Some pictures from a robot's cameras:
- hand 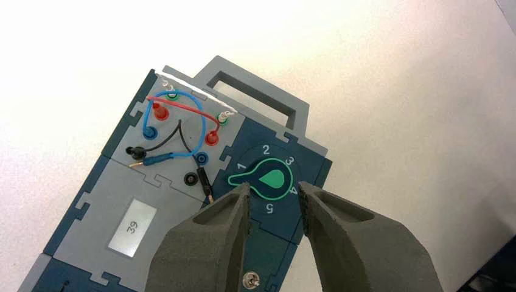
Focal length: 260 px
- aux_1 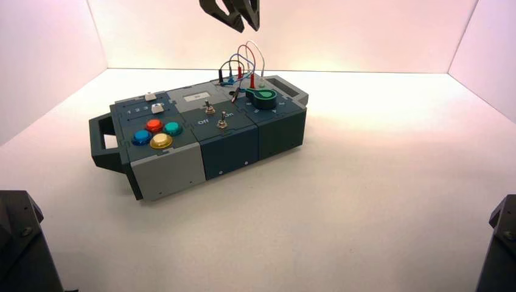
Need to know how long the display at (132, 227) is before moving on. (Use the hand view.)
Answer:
From one end to the other, the display at (132, 227) is roughly 5.1 cm.
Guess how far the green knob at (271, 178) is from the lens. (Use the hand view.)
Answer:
The depth of the green knob at (271, 178) is 26.9 cm.
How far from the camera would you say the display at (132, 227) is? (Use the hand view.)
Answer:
Seen from the camera, the display at (132, 227) lies at a depth of 25.9 cm.
